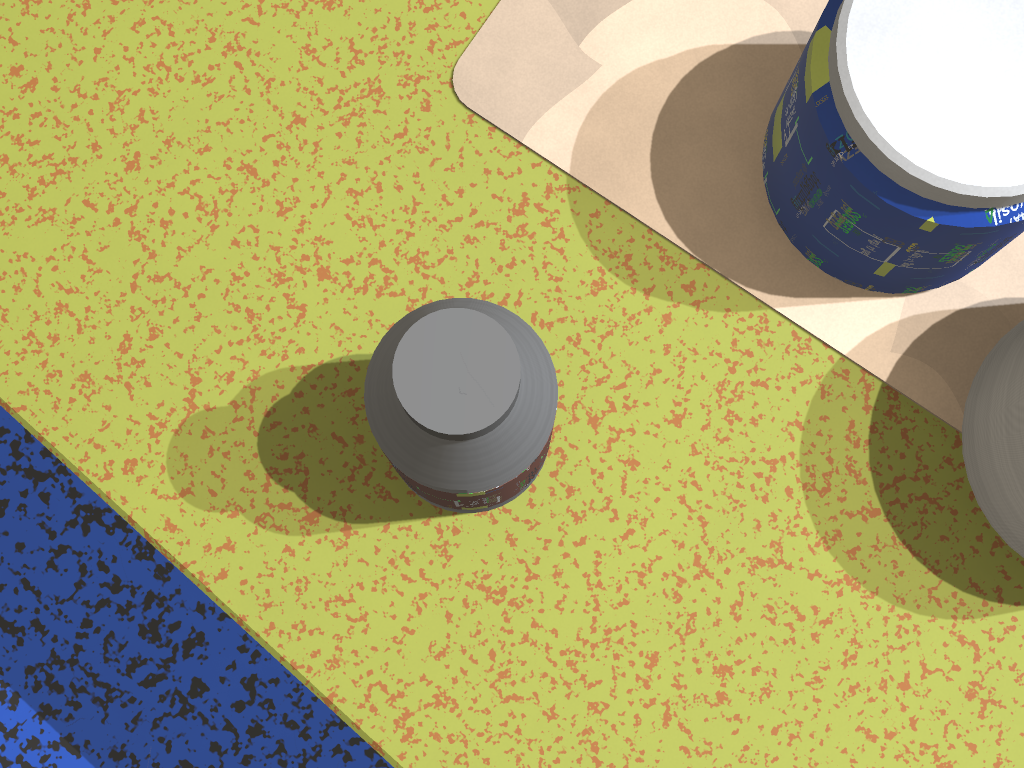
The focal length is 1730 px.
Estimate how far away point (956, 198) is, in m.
0.425
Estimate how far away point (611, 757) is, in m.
0.511
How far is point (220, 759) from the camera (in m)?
1.103
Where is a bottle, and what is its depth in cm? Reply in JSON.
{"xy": [462, 403], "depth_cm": 40.2}
